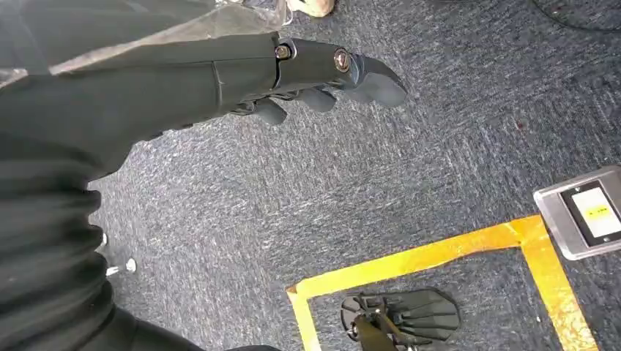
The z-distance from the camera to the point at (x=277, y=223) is 80.9 cm.
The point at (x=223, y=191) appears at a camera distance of 90.9 cm.
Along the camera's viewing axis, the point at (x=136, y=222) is 113.1 cm out.
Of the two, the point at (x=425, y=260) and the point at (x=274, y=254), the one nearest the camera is the point at (x=425, y=260).
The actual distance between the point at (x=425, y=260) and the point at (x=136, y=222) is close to 98.5 cm.
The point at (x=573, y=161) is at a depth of 51.1 cm.
